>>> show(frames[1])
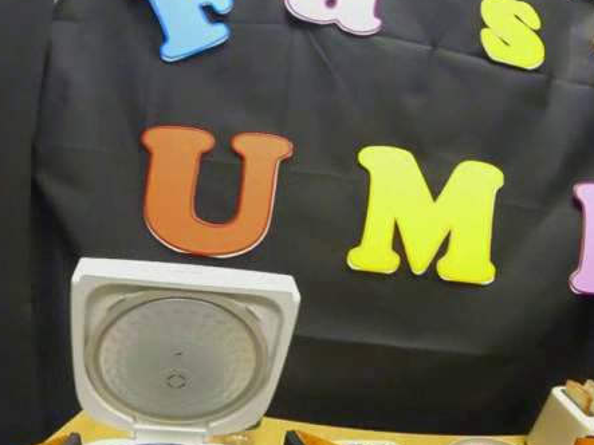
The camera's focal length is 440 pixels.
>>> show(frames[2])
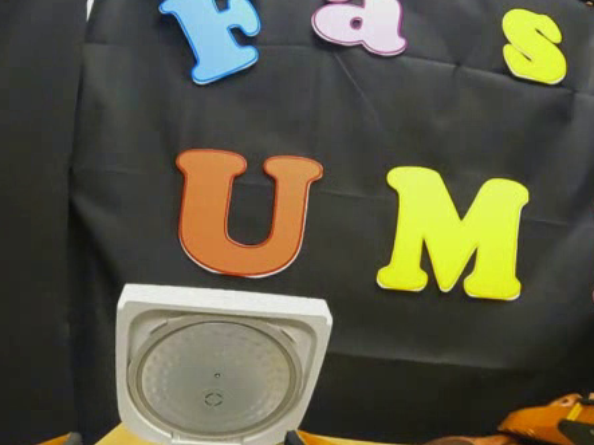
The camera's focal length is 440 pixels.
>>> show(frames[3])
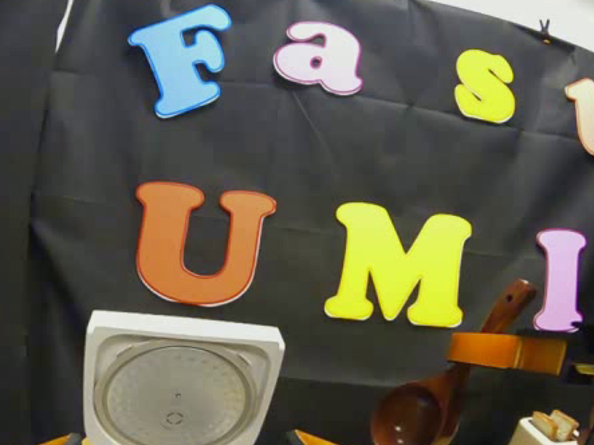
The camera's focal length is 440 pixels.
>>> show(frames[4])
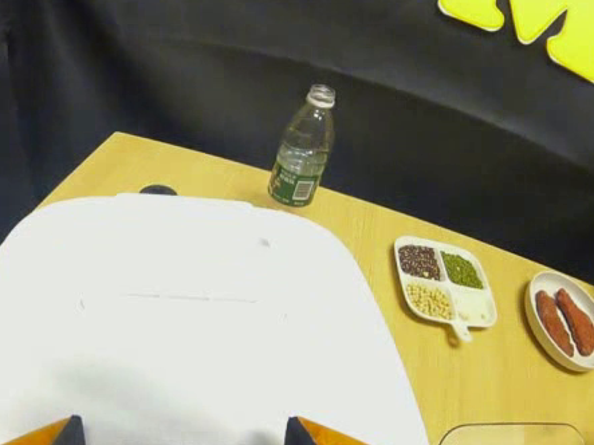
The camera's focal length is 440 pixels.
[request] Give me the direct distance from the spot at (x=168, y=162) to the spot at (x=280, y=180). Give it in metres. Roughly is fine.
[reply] 0.18
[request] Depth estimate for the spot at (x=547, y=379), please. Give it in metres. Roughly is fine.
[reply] 0.45
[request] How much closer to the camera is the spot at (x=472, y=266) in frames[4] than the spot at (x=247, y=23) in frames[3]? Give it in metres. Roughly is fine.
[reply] 0.41
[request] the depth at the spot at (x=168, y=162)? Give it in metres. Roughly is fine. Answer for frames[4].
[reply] 0.59
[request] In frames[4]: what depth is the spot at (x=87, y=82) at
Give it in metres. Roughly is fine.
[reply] 0.62
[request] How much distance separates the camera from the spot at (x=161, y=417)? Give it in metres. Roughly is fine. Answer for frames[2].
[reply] 0.43
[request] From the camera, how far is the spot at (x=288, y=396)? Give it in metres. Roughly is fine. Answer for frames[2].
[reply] 0.45
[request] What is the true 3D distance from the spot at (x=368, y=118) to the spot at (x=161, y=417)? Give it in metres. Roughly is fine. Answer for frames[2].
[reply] 0.75
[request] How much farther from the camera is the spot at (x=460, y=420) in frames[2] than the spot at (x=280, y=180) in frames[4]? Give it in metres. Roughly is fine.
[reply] 0.31
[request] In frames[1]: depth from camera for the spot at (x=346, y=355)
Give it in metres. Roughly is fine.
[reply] 0.84
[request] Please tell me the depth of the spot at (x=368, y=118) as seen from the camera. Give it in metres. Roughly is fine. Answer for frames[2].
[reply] 0.88
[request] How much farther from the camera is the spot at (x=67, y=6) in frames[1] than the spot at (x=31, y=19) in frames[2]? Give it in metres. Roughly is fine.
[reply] 0.12
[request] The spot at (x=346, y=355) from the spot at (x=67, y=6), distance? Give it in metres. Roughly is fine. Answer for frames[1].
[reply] 1.12
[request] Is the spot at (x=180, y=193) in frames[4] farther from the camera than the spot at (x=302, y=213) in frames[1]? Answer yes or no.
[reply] no
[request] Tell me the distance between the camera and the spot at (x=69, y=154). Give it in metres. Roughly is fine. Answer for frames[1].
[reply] 0.82
